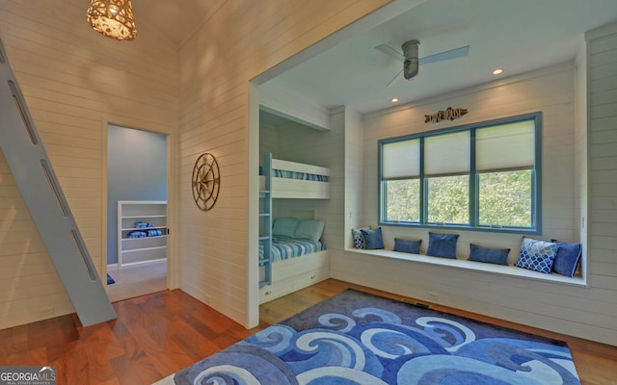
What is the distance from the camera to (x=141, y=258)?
18.2ft

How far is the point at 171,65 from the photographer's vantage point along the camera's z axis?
4.12 meters

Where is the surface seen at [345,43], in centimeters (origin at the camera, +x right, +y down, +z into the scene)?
(41, -166, 285)

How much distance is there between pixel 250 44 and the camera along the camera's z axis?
2861 mm

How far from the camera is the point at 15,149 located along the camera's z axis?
253 cm

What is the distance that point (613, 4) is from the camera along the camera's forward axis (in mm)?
2289

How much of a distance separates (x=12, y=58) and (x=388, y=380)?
5020mm

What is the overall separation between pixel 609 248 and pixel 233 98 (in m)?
4.26

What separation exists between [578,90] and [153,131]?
570 centimetres

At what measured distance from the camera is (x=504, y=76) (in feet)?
11.8

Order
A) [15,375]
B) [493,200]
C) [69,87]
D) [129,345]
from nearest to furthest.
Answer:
[15,375]
[129,345]
[69,87]
[493,200]

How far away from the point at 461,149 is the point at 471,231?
51.0 inches

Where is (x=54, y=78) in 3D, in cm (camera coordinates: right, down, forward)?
(-309, -139, 310)

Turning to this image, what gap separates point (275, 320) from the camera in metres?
3.02

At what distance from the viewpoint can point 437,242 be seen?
159 inches

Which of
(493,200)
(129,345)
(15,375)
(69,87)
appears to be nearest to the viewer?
(15,375)

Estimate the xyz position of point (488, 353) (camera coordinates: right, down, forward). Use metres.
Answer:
(1.69, 1.51, 2.39)

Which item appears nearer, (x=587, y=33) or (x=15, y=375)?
(x=15, y=375)

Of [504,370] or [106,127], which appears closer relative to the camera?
[504,370]

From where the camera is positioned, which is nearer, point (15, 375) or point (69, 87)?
point (15, 375)

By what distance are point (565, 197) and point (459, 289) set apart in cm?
174

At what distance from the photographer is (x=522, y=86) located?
352cm

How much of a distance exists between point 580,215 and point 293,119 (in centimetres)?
399
